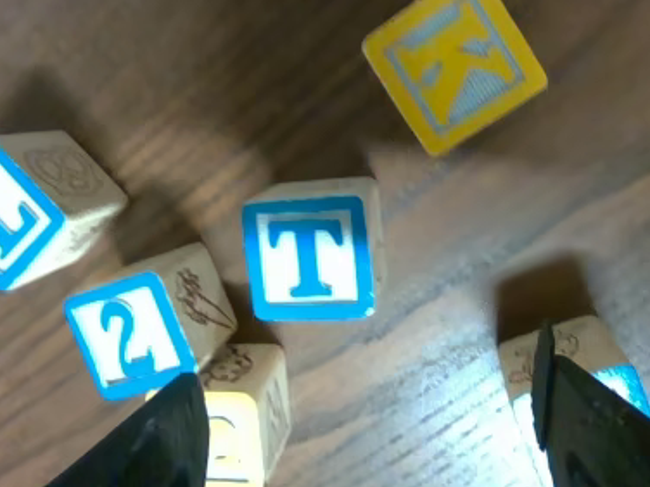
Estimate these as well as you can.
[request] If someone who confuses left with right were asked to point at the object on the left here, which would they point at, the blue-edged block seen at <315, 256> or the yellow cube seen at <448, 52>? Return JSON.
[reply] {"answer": "the yellow cube"}
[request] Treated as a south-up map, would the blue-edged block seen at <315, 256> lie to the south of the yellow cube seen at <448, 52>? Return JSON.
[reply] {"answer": "no"}
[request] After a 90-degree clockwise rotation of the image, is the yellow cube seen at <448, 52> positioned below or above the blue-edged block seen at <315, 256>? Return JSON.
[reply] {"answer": "below"}
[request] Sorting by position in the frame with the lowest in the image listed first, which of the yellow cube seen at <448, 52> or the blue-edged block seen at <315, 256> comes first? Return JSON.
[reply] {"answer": "the blue-edged block"}
